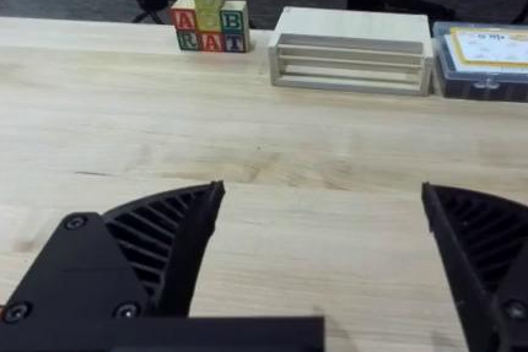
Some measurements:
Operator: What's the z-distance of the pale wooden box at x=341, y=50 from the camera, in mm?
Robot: The camera is 516 millimeters from the pale wooden box at x=341, y=50.
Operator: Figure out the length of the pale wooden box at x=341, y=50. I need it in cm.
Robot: Probably 18.0 centimeters.
